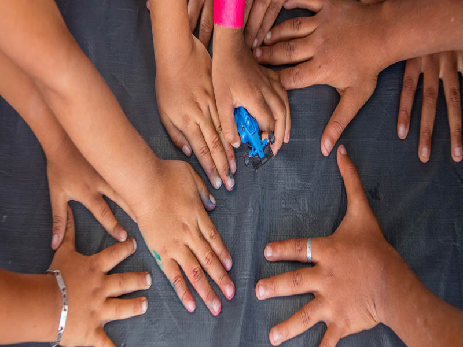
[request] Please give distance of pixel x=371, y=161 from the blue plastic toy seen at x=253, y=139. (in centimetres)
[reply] 11.4
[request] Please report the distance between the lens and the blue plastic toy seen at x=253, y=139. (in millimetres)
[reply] 491
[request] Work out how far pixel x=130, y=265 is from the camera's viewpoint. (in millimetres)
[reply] 497
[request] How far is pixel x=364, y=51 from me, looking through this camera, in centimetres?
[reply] 53.8
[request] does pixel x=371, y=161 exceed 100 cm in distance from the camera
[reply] No
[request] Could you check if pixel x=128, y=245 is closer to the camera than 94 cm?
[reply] Yes
